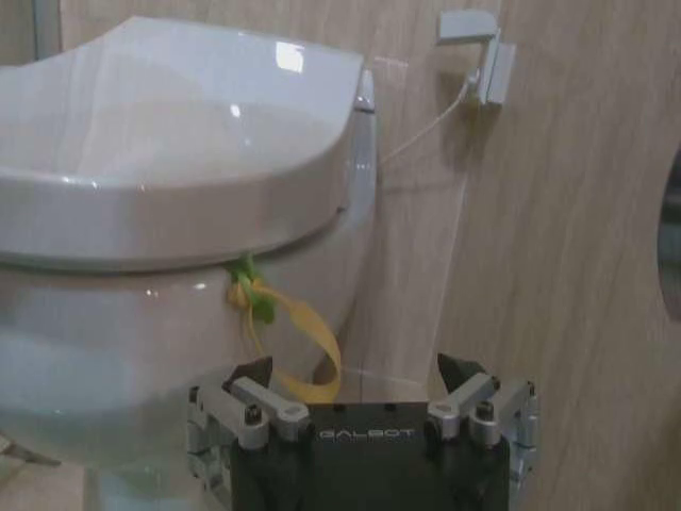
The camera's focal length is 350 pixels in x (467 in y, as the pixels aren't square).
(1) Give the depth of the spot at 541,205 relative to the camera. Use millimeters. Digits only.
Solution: 510
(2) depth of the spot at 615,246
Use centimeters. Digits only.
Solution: 35.4
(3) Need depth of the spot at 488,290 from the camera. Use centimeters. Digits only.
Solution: 65.3
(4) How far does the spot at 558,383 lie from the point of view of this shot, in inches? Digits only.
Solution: 16.4
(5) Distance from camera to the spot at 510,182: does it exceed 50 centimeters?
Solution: yes
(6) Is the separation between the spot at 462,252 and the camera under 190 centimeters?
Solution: yes
